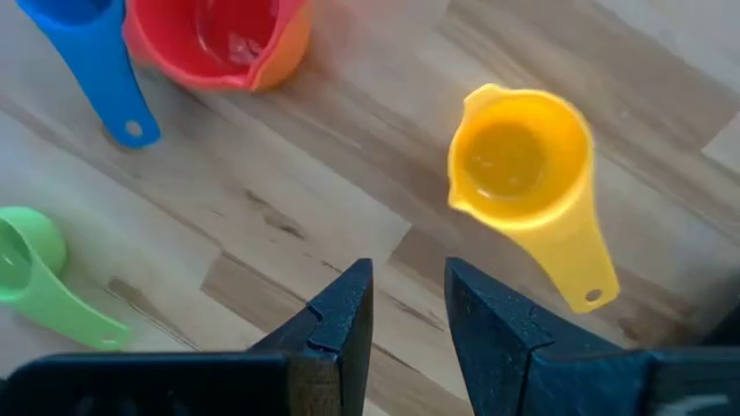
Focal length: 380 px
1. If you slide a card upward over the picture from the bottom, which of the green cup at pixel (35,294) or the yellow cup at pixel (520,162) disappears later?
the yellow cup
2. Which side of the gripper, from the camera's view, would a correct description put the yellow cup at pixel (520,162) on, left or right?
right
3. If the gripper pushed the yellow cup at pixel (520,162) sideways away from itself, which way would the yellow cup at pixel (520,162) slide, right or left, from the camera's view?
right
